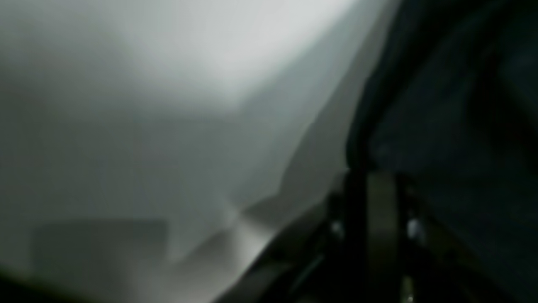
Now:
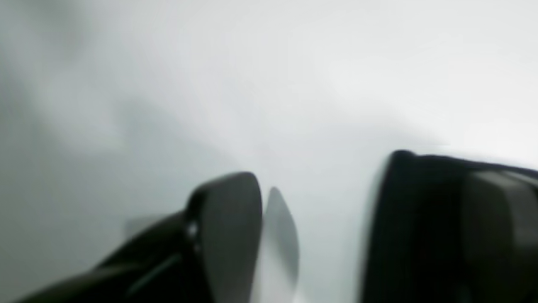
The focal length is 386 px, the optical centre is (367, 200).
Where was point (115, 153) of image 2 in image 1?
out of view
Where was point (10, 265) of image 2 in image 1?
out of view
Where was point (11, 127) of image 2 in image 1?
out of view
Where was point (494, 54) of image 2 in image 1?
out of view
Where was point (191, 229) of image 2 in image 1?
on the gripper
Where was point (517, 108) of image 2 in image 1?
out of view
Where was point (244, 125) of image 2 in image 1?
out of view
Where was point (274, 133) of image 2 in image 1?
out of view
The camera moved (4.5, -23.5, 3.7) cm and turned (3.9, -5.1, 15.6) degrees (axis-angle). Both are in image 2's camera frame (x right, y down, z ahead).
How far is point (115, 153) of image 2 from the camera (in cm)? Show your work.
Match in image 1: out of view, so can't triangulate
Depth by eye ≈ 13.9 cm
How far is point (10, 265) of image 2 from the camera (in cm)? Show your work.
Match in image 1: out of view, so can't triangulate
Depth by eye ≈ 14.0 cm
